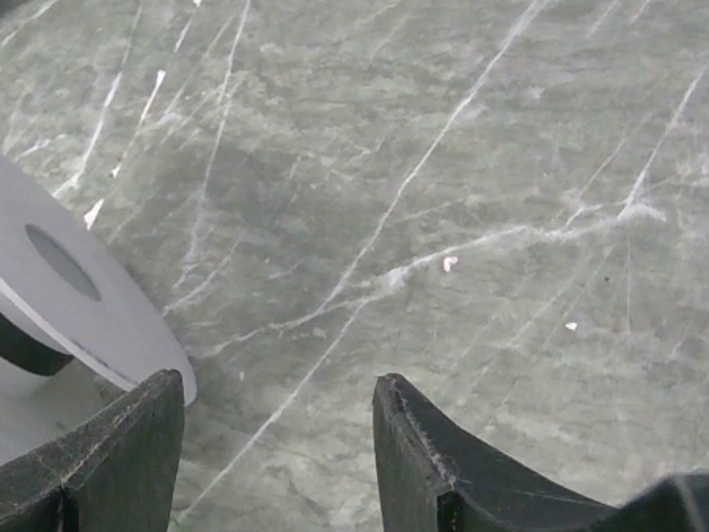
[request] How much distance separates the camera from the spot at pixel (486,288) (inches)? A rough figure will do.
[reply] 16in.
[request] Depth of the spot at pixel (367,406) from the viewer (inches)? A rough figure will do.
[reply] 15in.
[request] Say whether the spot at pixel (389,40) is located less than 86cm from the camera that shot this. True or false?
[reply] True.
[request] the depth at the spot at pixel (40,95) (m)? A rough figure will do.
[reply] 0.55m.
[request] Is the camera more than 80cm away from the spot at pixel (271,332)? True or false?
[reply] False.
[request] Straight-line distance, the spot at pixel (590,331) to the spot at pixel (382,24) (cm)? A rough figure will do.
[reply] 25cm.
